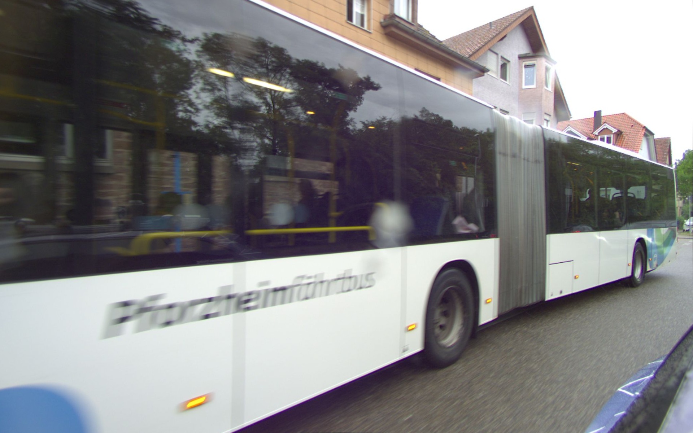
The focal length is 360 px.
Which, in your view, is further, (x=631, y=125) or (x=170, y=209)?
(x=631, y=125)

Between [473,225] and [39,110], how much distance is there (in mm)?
4488

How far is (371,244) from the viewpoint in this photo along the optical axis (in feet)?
11.6

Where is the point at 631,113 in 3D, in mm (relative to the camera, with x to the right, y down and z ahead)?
(31648, -10342, 39126)

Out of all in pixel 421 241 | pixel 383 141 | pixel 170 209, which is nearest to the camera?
pixel 421 241

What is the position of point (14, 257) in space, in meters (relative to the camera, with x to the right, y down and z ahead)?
(-1.27, 0.17, 1.39)

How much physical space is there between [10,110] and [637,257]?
10.0m

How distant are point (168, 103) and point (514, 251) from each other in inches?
172

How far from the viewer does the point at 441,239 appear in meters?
3.42

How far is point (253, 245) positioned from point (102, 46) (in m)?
3.42

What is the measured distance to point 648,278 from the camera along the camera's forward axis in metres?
8.34

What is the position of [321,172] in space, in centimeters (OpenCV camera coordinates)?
(-31, -59, 550)

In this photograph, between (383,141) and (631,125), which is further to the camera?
(631,125)

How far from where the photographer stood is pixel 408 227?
315 cm

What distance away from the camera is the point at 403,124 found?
3050 mm

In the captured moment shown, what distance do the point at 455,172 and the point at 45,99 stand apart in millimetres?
3856

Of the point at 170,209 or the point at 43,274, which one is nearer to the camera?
the point at 43,274

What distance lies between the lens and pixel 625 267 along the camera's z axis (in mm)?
6961

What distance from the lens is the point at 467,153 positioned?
388cm

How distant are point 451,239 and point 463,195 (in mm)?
519

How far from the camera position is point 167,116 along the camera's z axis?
367cm

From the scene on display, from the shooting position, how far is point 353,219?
4821mm

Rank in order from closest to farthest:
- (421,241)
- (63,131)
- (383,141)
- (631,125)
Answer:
1. (421,241)
2. (63,131)
3. (383,141)
4. (631,125)
